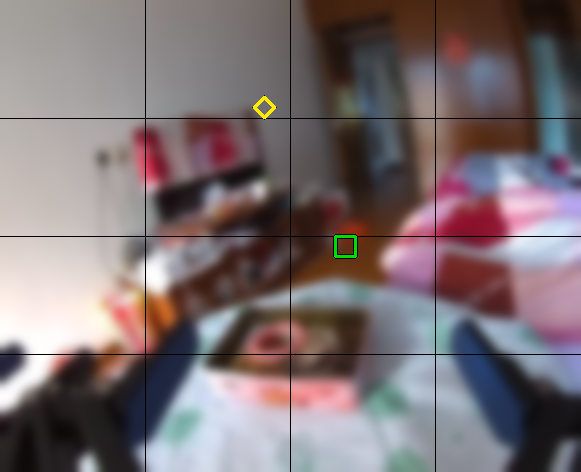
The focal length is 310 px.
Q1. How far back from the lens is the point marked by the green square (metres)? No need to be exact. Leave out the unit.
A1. 2.3

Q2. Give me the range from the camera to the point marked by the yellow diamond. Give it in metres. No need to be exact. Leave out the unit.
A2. 2.4

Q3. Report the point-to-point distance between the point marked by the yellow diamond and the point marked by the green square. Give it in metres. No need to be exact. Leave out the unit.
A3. 1.3

